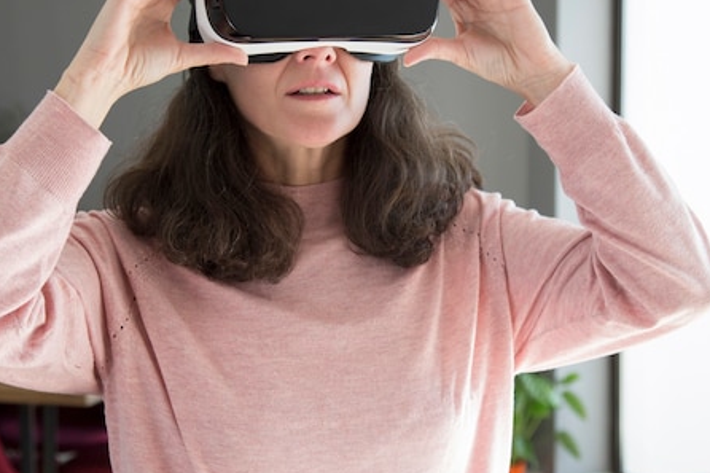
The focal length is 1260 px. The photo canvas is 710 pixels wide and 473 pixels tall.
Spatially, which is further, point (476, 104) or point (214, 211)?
point (476, 104)

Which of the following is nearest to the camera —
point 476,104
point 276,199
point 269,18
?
point 269,18

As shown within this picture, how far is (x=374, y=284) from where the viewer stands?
3.92 ft

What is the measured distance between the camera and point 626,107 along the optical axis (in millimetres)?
4494

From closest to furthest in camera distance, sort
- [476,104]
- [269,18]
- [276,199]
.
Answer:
[269,18] → [276,199] → [476,104]

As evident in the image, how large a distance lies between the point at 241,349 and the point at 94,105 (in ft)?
0.83

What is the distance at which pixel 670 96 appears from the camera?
4.25 metres

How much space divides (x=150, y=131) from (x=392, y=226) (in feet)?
1.17

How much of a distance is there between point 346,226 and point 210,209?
13 centimetres

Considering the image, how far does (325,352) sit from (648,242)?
0.30m

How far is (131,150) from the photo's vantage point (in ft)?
4.68

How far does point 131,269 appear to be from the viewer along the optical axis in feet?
3.82

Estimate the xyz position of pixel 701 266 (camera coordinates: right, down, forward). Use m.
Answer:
(0.31, 0.03, 1.11)

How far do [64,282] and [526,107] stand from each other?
0.44 m

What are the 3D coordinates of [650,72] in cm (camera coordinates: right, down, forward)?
(103, -57, 437)

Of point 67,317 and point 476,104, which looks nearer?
point 67,317

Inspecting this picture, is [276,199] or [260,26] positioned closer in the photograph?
[260,26]

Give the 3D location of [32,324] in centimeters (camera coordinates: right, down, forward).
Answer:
(-27, 7, 105)

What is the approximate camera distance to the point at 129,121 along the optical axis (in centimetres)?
461

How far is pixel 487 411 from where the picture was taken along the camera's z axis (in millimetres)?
1183

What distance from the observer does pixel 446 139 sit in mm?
1352

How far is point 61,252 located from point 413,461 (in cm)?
36

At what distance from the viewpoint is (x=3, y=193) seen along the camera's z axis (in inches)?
39.4
